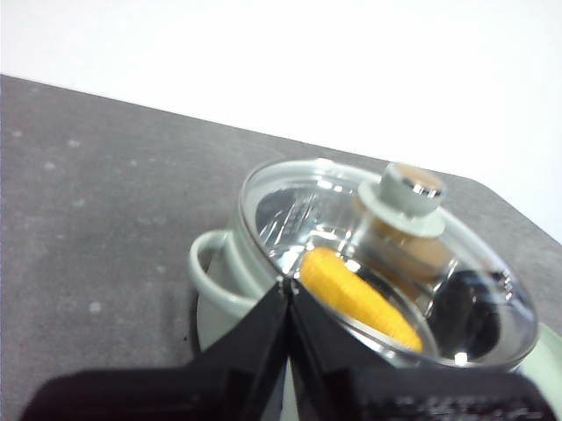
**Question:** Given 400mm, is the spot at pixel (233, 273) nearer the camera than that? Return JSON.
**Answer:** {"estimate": true}

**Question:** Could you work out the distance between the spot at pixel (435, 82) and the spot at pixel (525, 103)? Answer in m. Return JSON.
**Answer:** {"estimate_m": 0.251}

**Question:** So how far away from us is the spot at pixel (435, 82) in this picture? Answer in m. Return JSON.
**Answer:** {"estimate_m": 0.861}

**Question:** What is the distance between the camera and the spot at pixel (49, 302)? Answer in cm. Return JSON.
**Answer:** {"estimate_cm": 32.7}

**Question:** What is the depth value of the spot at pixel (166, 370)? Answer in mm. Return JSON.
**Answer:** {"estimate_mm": 57}

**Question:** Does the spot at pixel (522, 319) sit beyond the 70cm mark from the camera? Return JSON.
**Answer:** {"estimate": false}

